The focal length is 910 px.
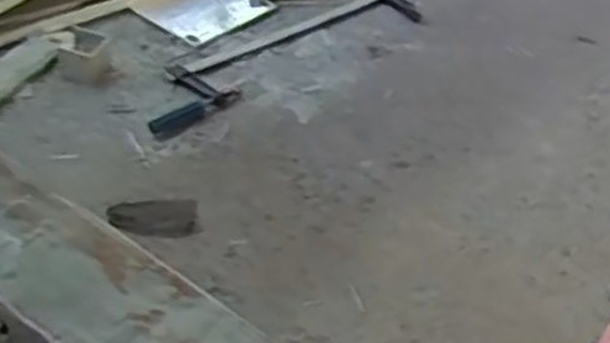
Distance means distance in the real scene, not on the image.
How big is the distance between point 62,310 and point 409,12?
4.213 ft

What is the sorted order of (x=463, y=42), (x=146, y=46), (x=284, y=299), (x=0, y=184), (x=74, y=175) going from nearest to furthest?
(x=0, y=184) → (x=284, y=299) → (x=74, y=175) → (x=146, y=46) → (x=463, y=42)

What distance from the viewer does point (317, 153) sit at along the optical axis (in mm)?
1335

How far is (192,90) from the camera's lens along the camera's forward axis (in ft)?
4.559

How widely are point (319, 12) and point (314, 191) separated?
1.587ft

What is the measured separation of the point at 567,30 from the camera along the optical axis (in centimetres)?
174.6

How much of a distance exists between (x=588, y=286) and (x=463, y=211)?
0.205 meters

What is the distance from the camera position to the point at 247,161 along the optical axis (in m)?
1.293

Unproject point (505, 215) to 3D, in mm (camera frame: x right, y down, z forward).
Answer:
(286, 62, 1292)

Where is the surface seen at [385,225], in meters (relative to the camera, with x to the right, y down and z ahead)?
(0.110, 0.073, 1.247)

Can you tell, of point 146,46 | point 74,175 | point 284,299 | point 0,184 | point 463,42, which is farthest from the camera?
point 463,42

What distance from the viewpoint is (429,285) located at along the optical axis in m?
1.147

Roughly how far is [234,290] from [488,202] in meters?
0.408

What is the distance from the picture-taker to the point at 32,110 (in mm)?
1310

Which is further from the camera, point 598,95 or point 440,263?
point 598,95

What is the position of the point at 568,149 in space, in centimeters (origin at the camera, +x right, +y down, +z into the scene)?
(42.1, -3.4, 144.0)

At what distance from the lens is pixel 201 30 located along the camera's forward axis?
1551 mm

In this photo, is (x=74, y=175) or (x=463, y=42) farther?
(x=463, y=42)

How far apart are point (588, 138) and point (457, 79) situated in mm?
239

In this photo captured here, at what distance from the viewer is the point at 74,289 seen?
505mm

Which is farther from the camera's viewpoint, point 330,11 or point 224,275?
point 330,11

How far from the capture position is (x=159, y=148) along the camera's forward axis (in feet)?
4.202

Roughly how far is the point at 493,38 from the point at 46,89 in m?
0.801
